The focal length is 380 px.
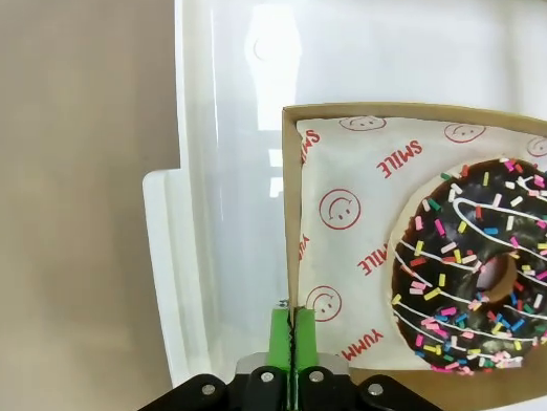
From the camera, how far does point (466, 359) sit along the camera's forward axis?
0.432 feet

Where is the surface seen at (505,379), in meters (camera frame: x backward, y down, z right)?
(-0.154, 0.087, 0.119)

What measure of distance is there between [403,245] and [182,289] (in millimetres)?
98

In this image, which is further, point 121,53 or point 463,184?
point 121,53

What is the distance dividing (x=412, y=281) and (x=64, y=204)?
167 mm

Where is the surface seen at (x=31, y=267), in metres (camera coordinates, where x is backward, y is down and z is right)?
(-0.185, 0.033, -0.138)

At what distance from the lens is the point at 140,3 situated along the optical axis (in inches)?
6.17

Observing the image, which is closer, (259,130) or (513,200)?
(513,200)

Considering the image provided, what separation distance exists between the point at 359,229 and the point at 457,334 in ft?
0.200

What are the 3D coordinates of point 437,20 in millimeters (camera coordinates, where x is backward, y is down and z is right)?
(-145, -83, 72)

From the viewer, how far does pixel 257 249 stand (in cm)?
16.8

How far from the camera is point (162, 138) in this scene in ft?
0.549

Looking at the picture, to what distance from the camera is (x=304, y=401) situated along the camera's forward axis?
8.9 cm

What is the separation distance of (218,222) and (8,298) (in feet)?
0.490

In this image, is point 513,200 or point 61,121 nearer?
point 513,200

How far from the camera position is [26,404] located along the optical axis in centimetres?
20.6

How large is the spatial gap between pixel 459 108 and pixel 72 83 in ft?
0.575

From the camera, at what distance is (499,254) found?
124 mm

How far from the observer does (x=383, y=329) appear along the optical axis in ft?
0.552

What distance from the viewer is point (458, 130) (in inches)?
5.75

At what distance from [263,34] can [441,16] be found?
8.0 cm
